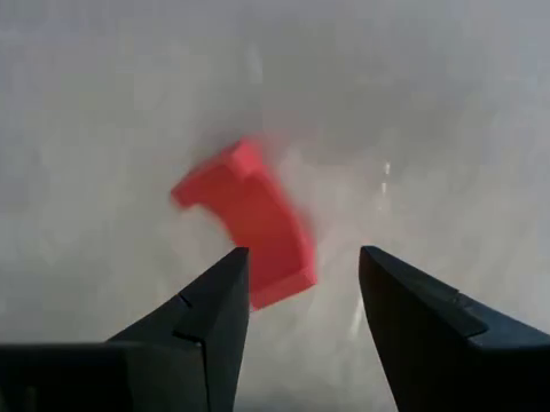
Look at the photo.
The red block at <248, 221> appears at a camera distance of 0.162 m.
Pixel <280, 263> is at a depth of 0.157 m.
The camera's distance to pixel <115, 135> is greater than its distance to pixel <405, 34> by 0.025 m.
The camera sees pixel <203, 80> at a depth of 0.149 m.
